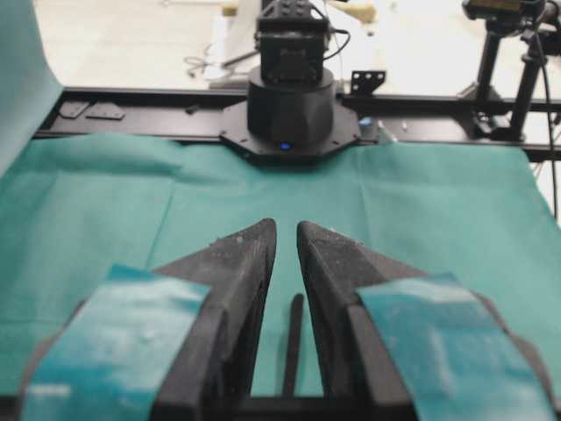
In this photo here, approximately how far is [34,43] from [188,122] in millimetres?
235

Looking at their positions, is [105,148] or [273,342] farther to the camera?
[105,148]

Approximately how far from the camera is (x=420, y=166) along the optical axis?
72.1 centimetres

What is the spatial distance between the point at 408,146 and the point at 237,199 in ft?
0.825

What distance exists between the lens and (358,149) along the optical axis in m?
0.751

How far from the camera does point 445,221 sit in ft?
2.057

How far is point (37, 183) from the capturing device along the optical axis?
67.0cm

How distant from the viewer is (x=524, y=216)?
0.641m

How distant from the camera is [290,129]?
0.698 m

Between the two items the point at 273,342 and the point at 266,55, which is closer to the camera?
the point at 273,342

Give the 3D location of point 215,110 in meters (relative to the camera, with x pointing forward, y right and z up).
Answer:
(0.843, -0.085, 0.144)

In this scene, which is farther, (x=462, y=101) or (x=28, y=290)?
(x=462, y=101)

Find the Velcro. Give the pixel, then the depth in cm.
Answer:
[293,342], 46.3 cm

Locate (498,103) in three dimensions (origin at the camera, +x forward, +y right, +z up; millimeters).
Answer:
(825, 336, 153)

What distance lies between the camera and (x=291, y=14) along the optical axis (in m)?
0.654

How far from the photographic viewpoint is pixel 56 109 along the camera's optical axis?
83.9 cm

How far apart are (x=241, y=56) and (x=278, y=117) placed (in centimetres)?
154.7

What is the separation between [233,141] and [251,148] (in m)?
0.028
